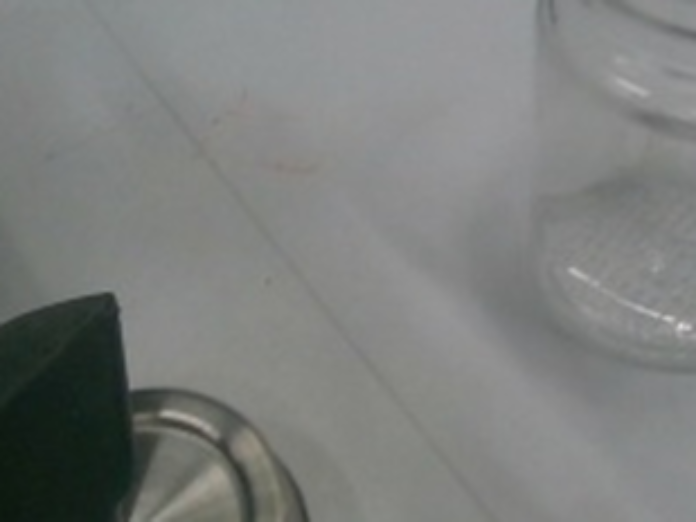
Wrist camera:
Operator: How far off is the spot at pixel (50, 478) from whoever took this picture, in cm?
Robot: 7.3 centimeters
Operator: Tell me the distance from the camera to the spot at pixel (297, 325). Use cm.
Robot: 20.9 centimeters
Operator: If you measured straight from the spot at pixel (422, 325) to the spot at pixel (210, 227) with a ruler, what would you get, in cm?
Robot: 7.6 centimeters
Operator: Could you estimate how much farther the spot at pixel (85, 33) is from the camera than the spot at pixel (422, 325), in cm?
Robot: 11.1 centimeters
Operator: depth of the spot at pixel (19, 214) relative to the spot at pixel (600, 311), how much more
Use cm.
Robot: 5.9 centimeters
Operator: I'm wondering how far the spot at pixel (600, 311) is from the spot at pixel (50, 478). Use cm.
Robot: 15.4 centimeters
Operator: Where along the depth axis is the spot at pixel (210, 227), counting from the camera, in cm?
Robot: 23.7 centimeters
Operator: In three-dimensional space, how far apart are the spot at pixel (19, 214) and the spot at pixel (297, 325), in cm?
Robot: 10.6 centimeters
